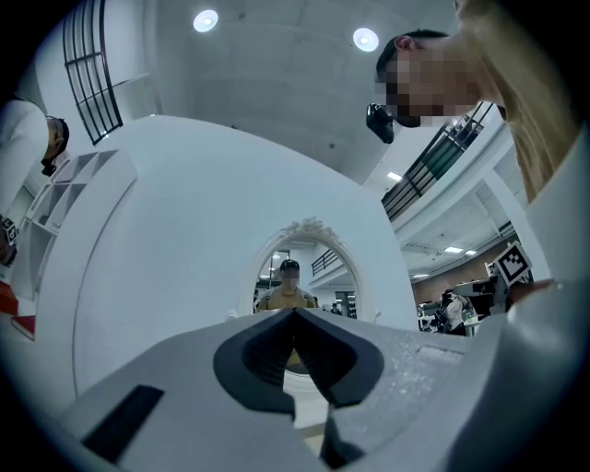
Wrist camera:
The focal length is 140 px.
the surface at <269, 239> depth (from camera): 591 mm
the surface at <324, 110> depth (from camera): 3342 mm
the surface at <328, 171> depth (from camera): 1092 mm
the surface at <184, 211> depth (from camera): 552 mm
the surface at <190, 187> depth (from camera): 628 mm
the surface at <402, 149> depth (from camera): 3443 mm
